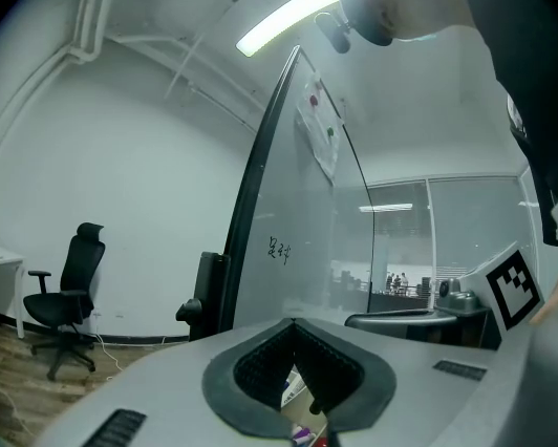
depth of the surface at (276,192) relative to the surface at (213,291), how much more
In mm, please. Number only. 89
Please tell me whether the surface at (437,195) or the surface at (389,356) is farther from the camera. surface at (437,195)
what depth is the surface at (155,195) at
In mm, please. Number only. 1590
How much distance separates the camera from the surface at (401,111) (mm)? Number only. 1782
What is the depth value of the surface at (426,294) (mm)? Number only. 1103
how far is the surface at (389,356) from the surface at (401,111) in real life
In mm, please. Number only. 3096
